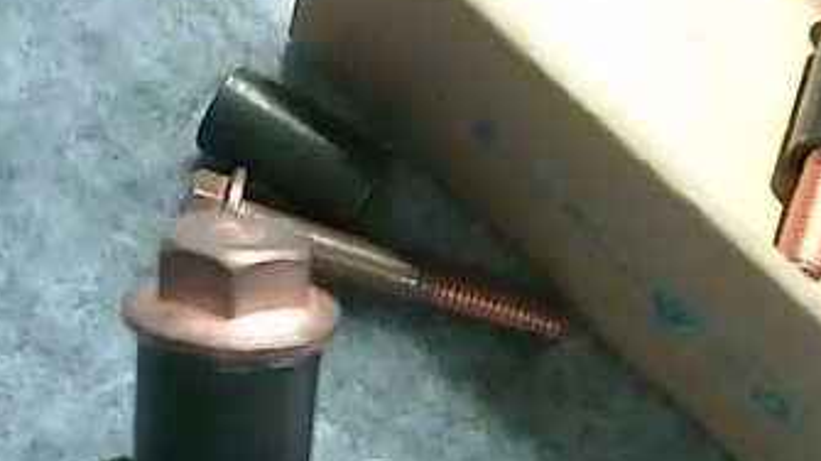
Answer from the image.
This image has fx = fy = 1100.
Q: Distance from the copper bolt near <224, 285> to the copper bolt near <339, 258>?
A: 104 millimeters
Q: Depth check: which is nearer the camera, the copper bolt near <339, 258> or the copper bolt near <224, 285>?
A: the copper bolt near <224, 285>
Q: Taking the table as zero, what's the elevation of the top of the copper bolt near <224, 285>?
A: 103 millimeters
